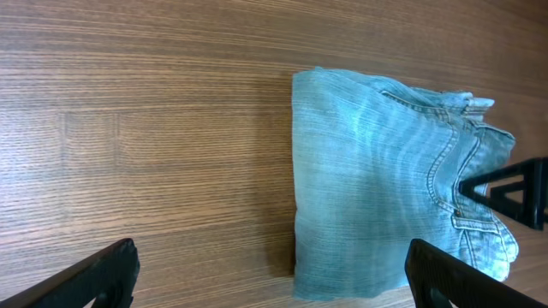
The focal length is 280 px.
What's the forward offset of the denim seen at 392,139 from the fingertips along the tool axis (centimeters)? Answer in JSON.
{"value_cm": 19.8}
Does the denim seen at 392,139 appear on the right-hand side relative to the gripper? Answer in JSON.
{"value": true}
